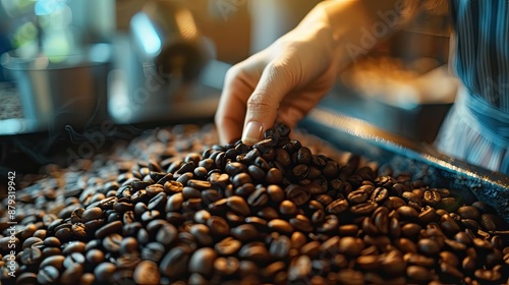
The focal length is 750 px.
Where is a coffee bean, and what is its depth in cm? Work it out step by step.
Location: (175, 262)
Endpoints: (164, 274), (187, 247)
Size in the image = √((187 - 164)² + (274 - 247)²) = 35 px
True size ≈ 1.2 cm
Depth = focal length × true size / size in the image = 750 × 1.2 / 35 = 25.7 cm
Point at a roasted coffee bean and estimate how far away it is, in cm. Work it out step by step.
Location: (255, 252)
Endpoints: (240, 249), (270, 255)
Size in the image = √((270 - 240)² + (255 - 249)²) = 31 px
True size ≈ 1.0 cm
Depth = focal length × true size / size in the image = 750 × 1.0 / 31 = 24.2 cm
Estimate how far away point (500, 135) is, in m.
0.34
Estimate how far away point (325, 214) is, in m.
0.28
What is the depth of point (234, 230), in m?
0.26
